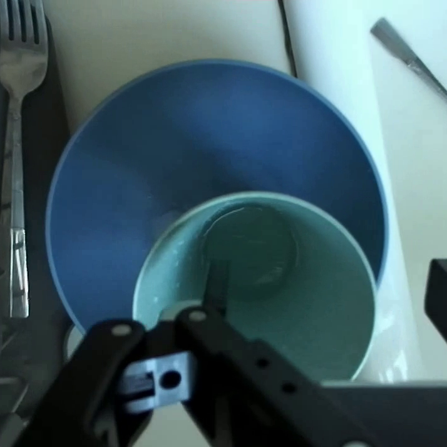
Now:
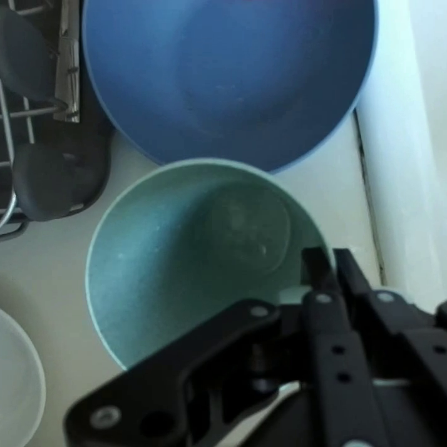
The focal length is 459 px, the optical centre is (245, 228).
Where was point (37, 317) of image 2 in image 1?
out of view
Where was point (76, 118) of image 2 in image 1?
[26, 311]
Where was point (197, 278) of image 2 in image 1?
out of view
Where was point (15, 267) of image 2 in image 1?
out of view
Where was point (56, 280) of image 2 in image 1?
out of view
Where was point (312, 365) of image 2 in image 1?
on the gripper
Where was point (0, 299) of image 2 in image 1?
out of view
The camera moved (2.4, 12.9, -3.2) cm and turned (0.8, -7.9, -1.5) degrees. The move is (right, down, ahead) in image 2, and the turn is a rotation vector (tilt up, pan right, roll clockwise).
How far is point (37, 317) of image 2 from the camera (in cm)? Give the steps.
In image 1: out of view, so can't triangulate
Depth by eye: about 37.2 cm
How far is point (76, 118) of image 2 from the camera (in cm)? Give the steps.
In image 1: (26, 311)
Lens distortion: small
With the camera's turn undone = (26, 311) rotated by (-0.8, 7.9, 1.5) degrees = (97, 308)
Disparity in y = 308 - 118 = 190 px
Pixels from centre = 308 - 228 = 80 px
Depth = (focal length * move down - pixels from centre * move ahead) / disparity = (459 * 12.9 - 80 * (-3.2)) / 190 = (5921.1 - (-256)) / 190 = 6177.1 / 190 = 32.5 cm
